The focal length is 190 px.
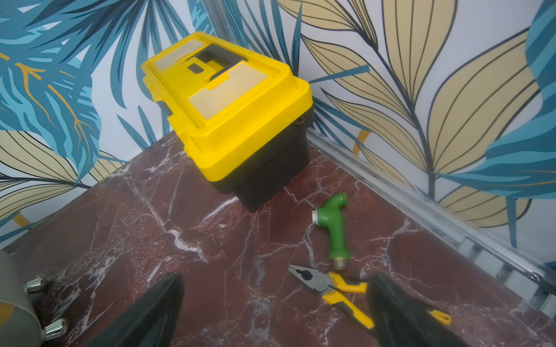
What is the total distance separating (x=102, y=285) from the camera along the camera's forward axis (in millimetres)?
348

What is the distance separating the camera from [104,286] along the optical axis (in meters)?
0.347

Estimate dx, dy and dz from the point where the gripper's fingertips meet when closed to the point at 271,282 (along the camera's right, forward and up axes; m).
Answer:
(-0.002, 0.184, -0.099)

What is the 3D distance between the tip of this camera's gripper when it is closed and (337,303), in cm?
18.6

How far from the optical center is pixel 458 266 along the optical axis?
0.769 ft

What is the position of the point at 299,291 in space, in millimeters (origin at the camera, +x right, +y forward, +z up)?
(36, 263, -152)

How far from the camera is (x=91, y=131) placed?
0.495 meters

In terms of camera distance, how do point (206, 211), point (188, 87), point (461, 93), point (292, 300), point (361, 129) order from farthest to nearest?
point (206, 211)
point (361, 129)
point (188, 87)
point (292, 300)
point (461, 93)

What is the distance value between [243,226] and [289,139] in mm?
166

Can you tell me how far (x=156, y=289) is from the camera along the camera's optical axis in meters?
0.079

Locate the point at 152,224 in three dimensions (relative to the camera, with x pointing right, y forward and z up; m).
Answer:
(-0.243, 0.395, -0.101)

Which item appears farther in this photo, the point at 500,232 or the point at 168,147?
the point at 168,147

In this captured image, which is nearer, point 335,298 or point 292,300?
point 335,298

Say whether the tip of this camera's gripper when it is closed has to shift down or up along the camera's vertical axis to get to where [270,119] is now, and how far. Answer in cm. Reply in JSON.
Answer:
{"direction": "up", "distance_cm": 10.7}

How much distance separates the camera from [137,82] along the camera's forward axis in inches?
19.78

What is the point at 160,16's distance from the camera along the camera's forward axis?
0.467m

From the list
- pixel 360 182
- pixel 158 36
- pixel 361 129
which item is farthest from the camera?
pixel 158 36

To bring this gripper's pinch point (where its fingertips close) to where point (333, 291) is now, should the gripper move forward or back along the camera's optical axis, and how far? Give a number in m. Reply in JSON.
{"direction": "forward", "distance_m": 0.144}

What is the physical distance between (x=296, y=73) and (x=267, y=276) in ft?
1.170

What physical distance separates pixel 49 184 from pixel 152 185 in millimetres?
287

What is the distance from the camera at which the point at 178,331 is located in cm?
27.5

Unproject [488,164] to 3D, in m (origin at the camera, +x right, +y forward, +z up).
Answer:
(0.249, 0.225, 0.007)

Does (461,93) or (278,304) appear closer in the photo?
(461,93)

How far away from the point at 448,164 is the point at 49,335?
0.629 m

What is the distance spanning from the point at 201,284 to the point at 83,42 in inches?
20.61

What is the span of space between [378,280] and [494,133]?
23.0 centimetres

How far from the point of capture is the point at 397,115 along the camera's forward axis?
279 mm
